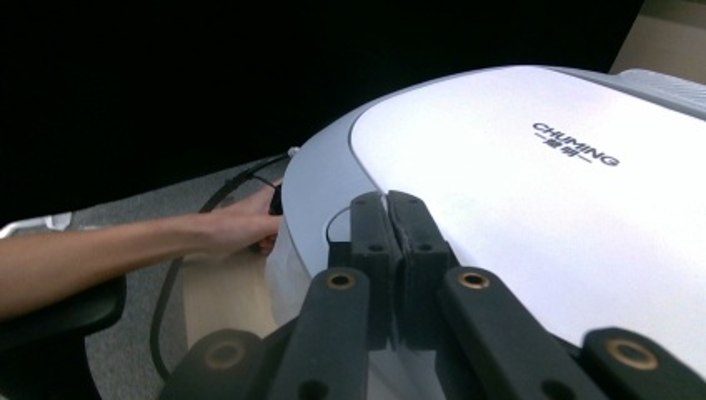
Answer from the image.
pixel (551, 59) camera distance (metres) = 1.285
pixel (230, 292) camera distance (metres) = 0.410
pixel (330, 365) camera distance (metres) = 0.052
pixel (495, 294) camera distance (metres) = 0.067
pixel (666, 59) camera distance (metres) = 1.277
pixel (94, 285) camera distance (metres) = 0.372
